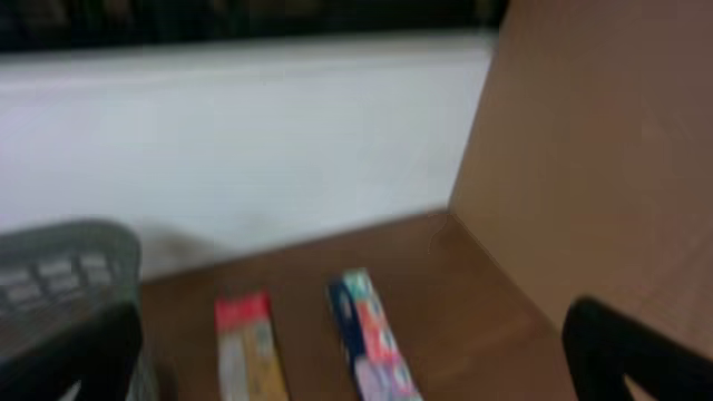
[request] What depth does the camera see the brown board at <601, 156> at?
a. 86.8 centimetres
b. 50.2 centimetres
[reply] b
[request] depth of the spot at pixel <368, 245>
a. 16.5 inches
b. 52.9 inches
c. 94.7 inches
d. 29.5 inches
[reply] d
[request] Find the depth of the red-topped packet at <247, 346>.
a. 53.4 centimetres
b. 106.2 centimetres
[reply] a
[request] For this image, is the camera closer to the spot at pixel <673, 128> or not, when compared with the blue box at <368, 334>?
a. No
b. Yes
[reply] b
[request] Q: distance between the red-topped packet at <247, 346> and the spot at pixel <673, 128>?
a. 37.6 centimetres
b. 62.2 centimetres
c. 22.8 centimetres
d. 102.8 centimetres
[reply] b
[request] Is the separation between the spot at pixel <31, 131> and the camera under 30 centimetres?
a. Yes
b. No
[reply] b
